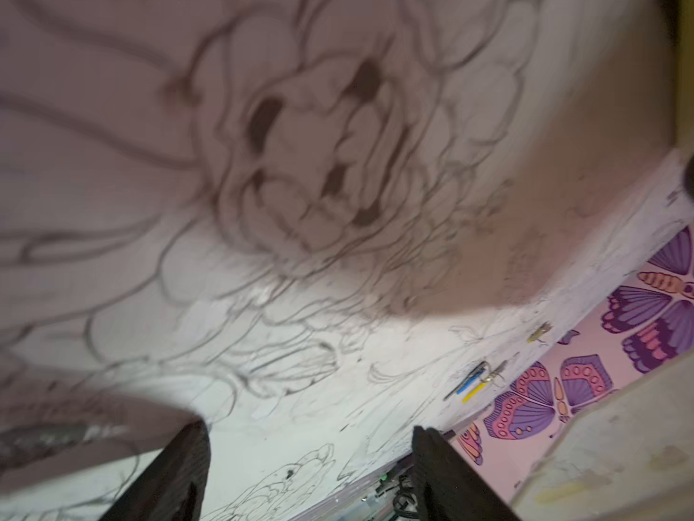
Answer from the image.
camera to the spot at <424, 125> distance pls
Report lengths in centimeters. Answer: 6.8 cm
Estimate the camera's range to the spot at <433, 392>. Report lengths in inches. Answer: 10.4 in
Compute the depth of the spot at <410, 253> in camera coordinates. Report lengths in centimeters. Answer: 9.7 cm
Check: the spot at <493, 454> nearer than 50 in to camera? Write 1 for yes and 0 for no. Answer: 1
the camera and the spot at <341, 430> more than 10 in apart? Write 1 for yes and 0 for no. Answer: 0
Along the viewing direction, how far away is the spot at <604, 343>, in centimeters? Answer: 65.7 cm
